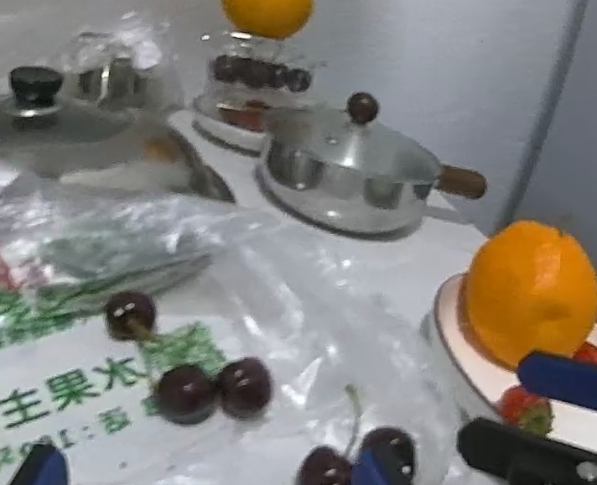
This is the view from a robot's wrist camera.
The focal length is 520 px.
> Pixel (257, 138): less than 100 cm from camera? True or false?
True.
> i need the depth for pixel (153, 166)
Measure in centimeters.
35.5 cm.
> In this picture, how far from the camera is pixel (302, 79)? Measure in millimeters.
527 mm.
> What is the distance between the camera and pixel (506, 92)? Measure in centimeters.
81.9 cm.
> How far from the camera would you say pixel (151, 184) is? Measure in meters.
0.346 m.
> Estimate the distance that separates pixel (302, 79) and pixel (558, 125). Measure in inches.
13.4 in.
